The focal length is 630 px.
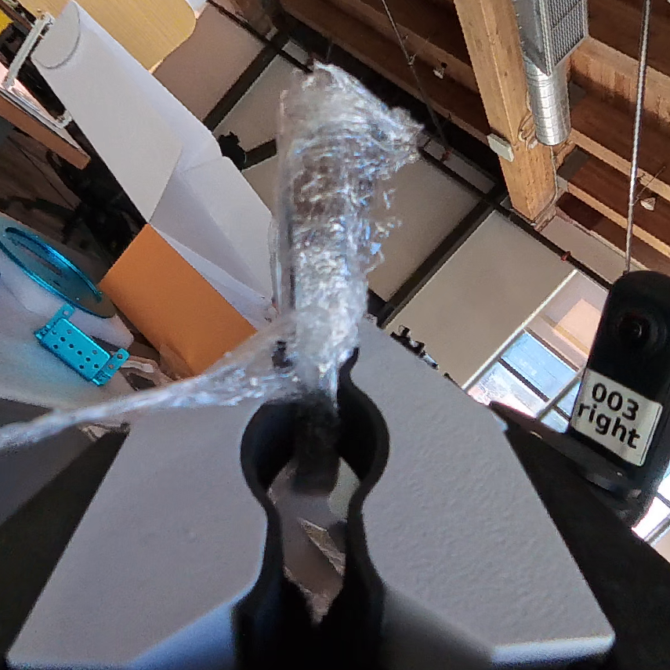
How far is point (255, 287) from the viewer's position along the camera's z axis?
92.0 centimetres

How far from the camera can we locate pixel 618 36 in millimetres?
4039

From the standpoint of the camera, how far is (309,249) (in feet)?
0.367

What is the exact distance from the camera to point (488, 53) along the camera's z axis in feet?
14.613

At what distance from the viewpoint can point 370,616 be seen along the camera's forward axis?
0.237 ft

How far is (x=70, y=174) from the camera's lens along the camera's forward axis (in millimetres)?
3430
